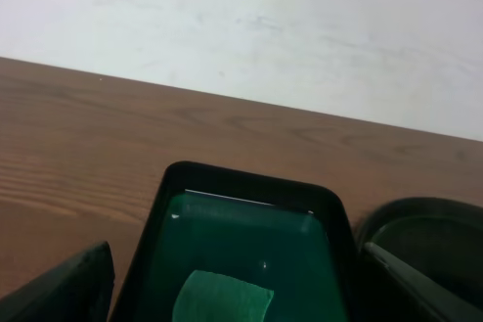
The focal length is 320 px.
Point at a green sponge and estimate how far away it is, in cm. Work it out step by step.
Pixel: (220, 299)
Endpoints: (178, 296), (272, 296)
Size in pixels = 272 - 178 = 94 px
Real size: about 7.0 cm
Distance from the camera = focal length * real size / size in pixels = 320 * 7.0 / 94 = 23.8 cm
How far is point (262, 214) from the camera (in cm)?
35.2
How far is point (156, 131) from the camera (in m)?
0.462
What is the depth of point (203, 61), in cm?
57.4
